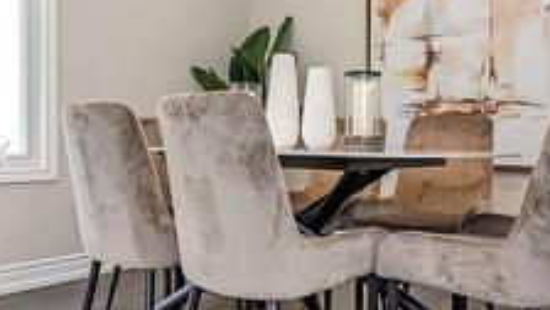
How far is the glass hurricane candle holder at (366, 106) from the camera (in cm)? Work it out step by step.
Endpoints: (363, 68), (365, 144)
True size ≈ 30.0 cm
Size in the image = sqrt((365 - 363)^2 + (144 - 68)^2) = 76 px
Focal length ≈ 550 px
Depth = focal length * true size / size in the image = 550 * 30.0 / 76 = 217.1 cm
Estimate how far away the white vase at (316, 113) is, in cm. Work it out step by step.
Endpoints: (319, 66), (318, 150)
True size ≈ 32.0 cm
Size in the image = sqrt((319 - 318)^2 + (150 - 66)^2) = 84 px
Depth = focal length * true size / size in the image = 550 * 32.0 / 84 = 209.5 cm
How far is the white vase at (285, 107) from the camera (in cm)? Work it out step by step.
Endpoints: (282, 52), (282, 148)
True size ≈ 38.8 cm
Size in the image = 148 - 52 = 96 px
Depth = focal length * true size / size in the image = 550 * 38.8 / 96 = 222.3 cm
